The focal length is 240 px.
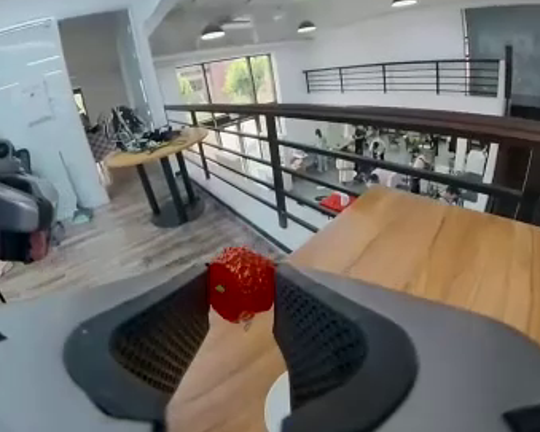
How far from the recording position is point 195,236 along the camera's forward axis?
1892 millimetres

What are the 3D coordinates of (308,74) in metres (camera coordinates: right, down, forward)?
(1.267, -4.239, 6.495)

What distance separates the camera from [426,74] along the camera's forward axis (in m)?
4.22

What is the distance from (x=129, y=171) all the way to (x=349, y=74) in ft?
18.96

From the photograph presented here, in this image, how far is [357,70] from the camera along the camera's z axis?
5.36 meters

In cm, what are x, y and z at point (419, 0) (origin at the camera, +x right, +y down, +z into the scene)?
(323.6, -406.1, 328.3)

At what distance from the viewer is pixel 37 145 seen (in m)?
1.82

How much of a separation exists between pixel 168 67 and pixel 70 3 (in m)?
3.37

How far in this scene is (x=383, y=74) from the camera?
493.8 centimetres

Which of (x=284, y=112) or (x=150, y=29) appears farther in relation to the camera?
(x=150, y=29)

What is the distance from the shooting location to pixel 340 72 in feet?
18.68

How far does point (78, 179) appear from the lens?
88.32 inches

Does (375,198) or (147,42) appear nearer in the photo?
(375,198)

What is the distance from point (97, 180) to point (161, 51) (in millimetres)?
3524

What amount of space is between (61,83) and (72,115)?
370mm

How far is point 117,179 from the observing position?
3251 mm

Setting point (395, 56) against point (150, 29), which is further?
point (395, 56)

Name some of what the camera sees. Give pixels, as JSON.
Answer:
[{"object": "dark railing", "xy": [418, 150]}, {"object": "plate", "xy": [277, 405]}, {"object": "strawberry", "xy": [242, 284]}]
